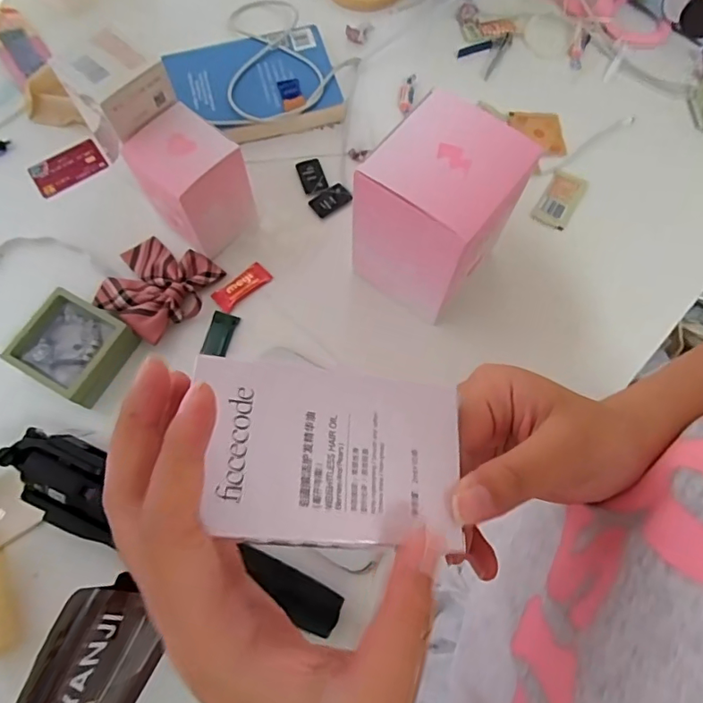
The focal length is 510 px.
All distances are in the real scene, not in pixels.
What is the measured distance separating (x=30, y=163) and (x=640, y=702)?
2.490 feet

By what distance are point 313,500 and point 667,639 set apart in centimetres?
12.7

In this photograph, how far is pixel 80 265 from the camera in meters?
0.575

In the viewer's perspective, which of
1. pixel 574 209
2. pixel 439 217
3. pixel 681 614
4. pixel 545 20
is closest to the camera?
pixel 681 614

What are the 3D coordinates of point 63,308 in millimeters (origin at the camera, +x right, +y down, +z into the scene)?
(-299, -45, 525)

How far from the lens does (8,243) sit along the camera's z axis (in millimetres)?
580

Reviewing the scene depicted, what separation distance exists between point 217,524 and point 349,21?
0.760 metres

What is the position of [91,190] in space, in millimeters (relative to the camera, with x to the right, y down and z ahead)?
(-316, -196, 614)

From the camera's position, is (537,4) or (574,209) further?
(537,4)

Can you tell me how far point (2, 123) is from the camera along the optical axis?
641mm

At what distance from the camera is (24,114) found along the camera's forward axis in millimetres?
645

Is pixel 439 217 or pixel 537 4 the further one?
pixel 537 4

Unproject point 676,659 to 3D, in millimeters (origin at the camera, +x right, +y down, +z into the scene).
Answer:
(105, 99, 163)

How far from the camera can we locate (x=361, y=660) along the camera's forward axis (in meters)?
0.150

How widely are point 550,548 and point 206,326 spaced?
410 mm

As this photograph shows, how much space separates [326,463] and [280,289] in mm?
416

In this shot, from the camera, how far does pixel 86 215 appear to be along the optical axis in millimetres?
600

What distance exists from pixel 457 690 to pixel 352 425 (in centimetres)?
18.4

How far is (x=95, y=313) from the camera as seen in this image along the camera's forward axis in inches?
20.44

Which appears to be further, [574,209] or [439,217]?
[574,209]

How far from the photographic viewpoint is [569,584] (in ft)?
0.748

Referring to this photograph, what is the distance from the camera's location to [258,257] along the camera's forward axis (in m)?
0.579

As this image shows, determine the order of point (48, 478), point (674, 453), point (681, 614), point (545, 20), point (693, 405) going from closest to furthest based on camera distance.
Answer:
point (681, 614) < point (674, 453) < point (693, 405) < point (48, 478) < point (545, 20)
